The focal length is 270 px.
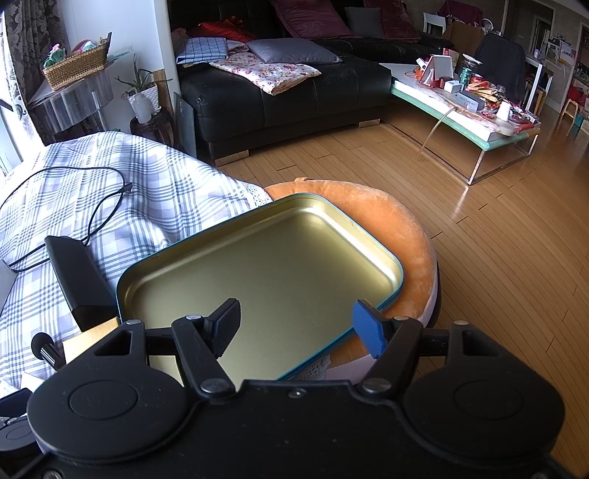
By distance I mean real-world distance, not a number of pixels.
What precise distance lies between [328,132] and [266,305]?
3.992 ft

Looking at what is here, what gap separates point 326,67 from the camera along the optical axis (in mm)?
1062

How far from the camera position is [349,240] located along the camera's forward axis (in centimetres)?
36.6

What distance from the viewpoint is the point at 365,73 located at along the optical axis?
1.132 meters

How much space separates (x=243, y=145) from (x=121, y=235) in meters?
0.853

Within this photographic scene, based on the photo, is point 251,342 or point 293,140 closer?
point 251,342

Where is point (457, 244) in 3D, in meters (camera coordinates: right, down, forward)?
(0.572, 0.016, 0.868)

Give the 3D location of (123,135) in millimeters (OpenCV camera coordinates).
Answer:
(-476, -288, 609)

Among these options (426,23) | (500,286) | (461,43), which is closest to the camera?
(500,286)

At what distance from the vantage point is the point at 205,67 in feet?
3.484

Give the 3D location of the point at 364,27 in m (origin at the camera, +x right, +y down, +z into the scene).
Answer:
(0.658, -2.051, 2.018)

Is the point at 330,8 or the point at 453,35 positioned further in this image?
the point at 453,35

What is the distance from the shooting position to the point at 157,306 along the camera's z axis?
292 mm

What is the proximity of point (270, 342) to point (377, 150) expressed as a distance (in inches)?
46.72

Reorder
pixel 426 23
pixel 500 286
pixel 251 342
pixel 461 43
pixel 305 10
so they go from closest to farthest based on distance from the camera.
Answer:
pixel 251 342, pixel 500 286, pixel 305 10, pixel 461 43, pixel 426 23

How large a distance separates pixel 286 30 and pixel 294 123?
4.461 feet

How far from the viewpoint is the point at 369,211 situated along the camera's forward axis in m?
0.393

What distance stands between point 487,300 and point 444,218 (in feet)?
1.206

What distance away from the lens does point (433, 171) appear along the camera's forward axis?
3.786ft

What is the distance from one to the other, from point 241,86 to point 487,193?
46.92 inches

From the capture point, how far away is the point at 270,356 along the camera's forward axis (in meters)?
0.264

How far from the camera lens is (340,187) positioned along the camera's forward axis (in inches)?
17.18

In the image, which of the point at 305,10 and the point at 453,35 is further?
the point at 453,35
